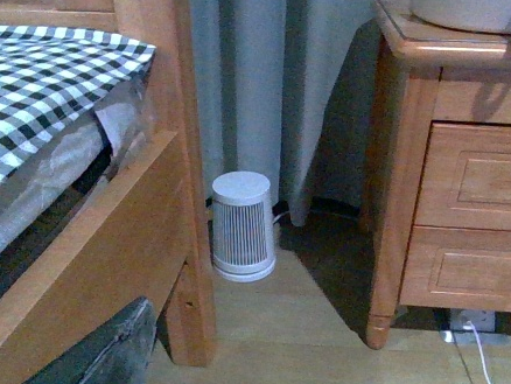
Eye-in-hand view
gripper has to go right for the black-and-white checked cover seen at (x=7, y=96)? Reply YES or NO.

NO.

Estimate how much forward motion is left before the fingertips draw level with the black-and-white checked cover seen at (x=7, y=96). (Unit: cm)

23.3

